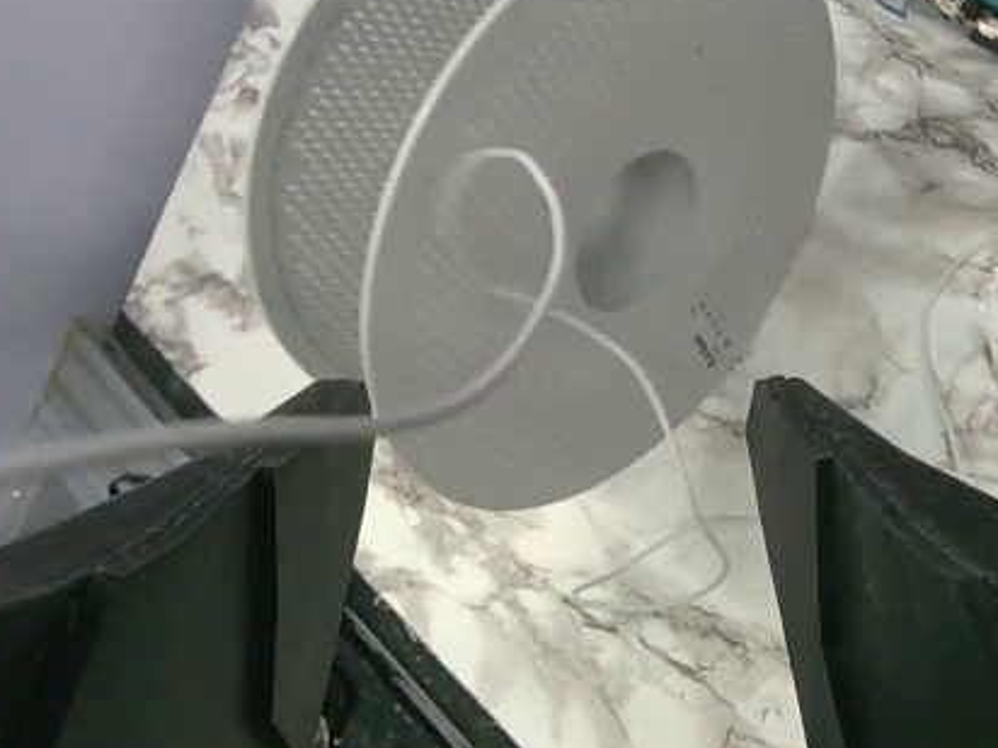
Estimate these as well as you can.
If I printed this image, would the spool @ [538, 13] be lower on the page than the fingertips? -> no
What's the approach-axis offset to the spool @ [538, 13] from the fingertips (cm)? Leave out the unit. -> 11.4
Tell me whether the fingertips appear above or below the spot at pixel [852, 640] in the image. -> above
